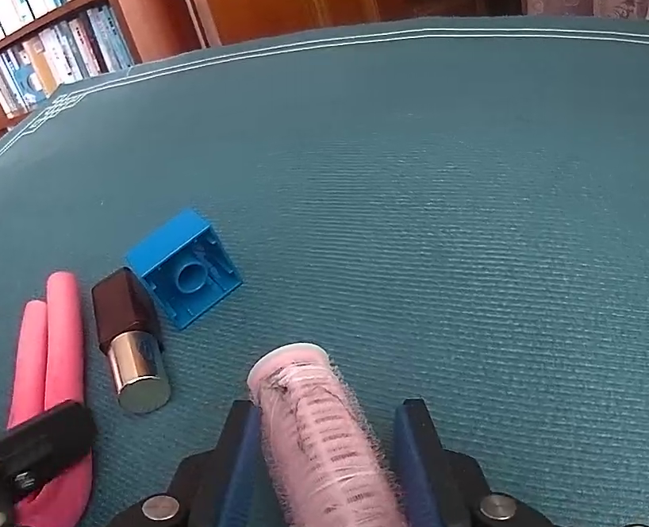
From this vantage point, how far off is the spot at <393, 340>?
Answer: 15.0 cm
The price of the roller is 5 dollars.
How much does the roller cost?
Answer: The roller costs 5 dollars.
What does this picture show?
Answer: It shows a gripper around a pink roller on a teal surface, with a few small objects to the left and bookshelves behind.
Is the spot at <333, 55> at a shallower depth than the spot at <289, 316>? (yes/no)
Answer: no
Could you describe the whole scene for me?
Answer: A gripper's two dark jaws sit on either side of a pink, hair-covered roller on a teal, ribbed surface with white lines near its edge. To the left are a blue square plastic block lying open side up, a small item with a dark brown cap and a shiny metallic end, and a bent pink foam-like rod. Shelves of books and some wooden furniture are visible in the background.
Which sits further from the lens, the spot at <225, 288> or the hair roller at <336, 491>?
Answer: the spot at <225, 288>
